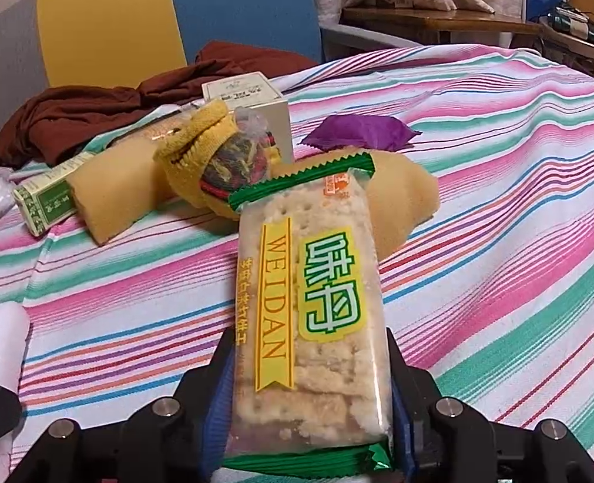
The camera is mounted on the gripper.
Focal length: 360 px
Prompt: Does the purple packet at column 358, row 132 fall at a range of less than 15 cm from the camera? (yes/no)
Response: No.

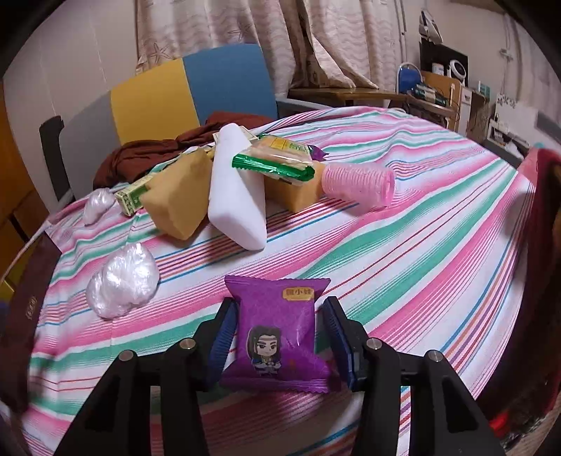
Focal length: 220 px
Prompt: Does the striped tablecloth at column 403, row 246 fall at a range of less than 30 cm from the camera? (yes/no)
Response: Yes.

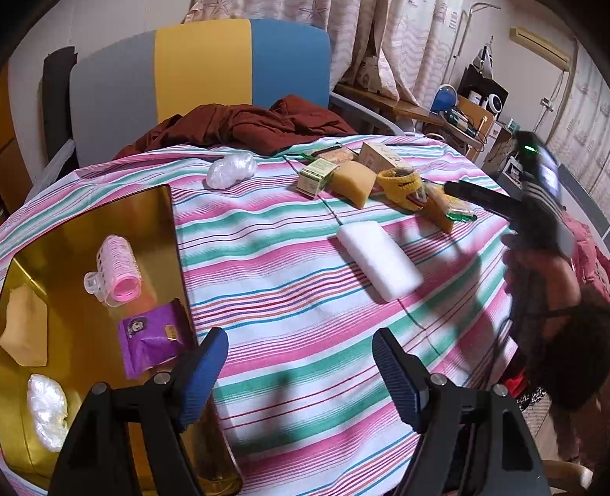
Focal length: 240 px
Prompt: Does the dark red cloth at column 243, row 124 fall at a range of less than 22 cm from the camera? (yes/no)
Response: No.

